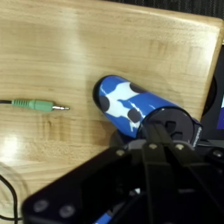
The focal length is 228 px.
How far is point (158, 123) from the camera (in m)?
0.161
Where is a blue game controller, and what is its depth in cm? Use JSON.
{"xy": [144, 107], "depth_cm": 16.8}
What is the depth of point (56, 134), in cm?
22.4
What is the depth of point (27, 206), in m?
0.081
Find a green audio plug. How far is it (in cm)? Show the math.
Position in the image: (33, 105)
Endpoints: (11, 102), (69, 108)
Size in pixels = √((69 − 11)² + (108 − 102)²) = 58 px
Real size ≈ 5.1 cm
Distance = focal length × real size / size in pixels = 228 × 5.1 / 58 = 20.0 cm
